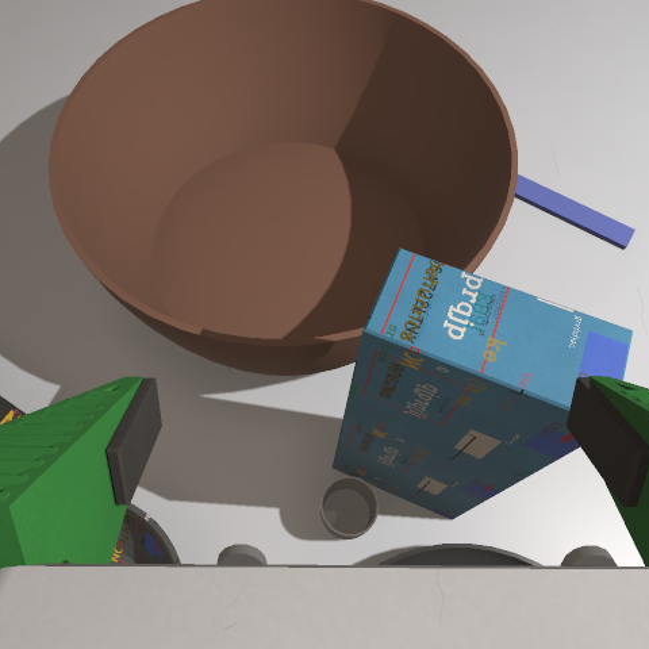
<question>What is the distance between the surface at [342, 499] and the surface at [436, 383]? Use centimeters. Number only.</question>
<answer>16.8</answer>
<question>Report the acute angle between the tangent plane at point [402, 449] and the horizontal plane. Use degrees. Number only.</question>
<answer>90</answer>
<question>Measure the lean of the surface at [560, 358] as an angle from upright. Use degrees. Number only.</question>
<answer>90</answer>
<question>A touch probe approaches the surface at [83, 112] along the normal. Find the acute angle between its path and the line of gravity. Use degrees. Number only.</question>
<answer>85</answer>
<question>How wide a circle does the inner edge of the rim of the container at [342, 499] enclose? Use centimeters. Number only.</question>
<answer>2.8</answer>
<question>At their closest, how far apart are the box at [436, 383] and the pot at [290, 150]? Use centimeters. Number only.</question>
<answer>0.6</answer>
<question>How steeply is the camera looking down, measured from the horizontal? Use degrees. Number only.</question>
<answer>64</answer>
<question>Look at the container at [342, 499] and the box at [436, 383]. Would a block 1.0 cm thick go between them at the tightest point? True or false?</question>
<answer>false</answer>
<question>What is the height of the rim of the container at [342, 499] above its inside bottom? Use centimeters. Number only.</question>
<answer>2.6</answer>
